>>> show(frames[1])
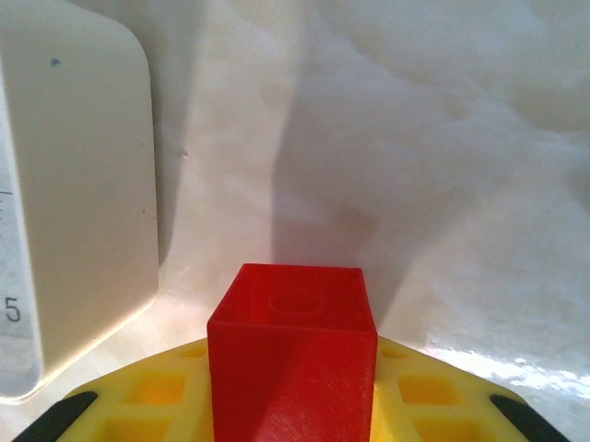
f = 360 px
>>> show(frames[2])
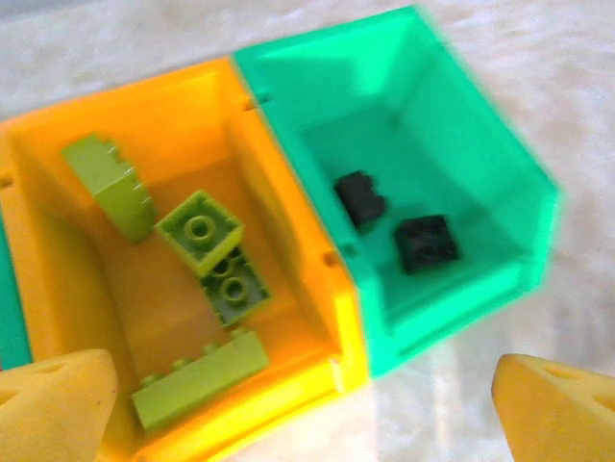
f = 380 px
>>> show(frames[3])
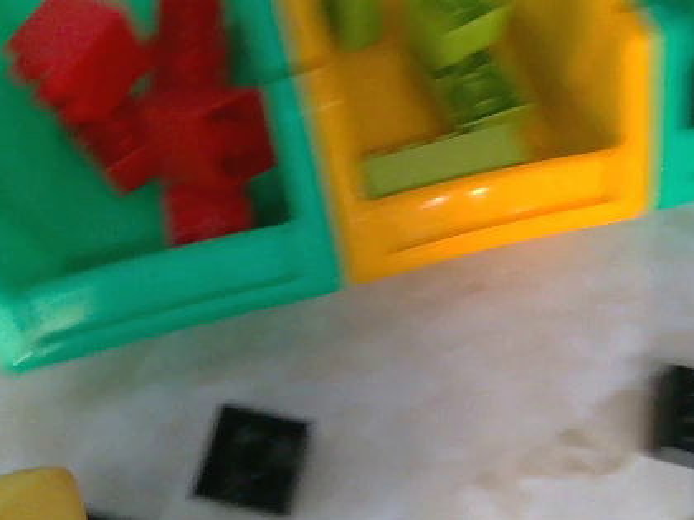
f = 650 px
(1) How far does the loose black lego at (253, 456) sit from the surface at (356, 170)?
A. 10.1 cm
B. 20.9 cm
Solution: A. 10.1 cm
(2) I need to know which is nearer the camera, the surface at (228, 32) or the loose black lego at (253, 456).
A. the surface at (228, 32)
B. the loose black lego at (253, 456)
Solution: B. the loose black lego at (253, 456)
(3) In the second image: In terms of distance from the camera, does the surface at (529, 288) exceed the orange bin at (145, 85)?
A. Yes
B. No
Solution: A. Yes
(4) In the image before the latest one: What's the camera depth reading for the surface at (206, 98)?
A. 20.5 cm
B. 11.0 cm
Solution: A. 20.5 cm
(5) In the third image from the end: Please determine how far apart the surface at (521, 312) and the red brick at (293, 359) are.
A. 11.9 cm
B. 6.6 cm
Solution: B. 6.6 cm
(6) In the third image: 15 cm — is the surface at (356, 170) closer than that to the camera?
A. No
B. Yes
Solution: A. No
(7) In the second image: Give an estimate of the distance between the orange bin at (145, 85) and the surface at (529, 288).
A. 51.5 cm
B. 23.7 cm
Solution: B. 23.7 cm
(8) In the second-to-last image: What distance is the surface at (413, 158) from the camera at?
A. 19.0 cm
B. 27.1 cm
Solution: B. 27.1 cm
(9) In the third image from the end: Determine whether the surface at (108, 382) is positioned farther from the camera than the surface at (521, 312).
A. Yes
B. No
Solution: B. No
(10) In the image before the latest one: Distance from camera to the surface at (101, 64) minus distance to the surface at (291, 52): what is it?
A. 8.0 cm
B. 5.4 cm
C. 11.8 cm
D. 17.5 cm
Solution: A. 8.0 cm
